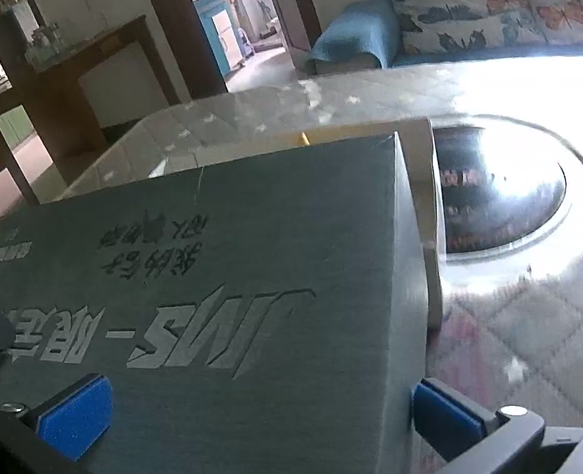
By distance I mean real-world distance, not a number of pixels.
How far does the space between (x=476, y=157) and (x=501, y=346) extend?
246 mm

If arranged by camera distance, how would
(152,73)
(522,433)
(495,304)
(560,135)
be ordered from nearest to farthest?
(522,433), (495,304), (560,135), (152,73)

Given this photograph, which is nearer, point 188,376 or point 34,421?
point 34,421

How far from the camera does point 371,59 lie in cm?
140.3

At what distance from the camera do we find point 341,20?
164.3cm

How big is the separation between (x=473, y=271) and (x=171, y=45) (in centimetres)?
251.6

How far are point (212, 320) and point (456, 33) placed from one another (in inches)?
72.79

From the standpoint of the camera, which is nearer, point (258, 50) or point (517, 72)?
point (517, 72)

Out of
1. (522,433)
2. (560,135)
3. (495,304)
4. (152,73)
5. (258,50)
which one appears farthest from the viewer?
(258,50)

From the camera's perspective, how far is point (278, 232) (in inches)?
6.40

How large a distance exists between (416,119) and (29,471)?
40.8 centimetres

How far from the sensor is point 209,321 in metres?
0.15

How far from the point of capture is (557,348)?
25.9cm

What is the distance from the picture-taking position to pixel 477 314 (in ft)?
0.99

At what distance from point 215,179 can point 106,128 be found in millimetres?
3039

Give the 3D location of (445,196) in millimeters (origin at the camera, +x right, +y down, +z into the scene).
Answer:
(144, -39, 421)

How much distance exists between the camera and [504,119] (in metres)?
0.51

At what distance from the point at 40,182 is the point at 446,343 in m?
3.23

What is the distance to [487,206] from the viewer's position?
394mm

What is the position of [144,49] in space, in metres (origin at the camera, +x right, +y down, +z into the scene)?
(-0.816, -1.076, 2.407)

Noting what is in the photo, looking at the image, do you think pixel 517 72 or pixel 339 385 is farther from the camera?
pixel 517 72

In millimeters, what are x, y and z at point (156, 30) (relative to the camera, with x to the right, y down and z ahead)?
(-744, -1179, 2382)

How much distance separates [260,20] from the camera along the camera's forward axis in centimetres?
406.2
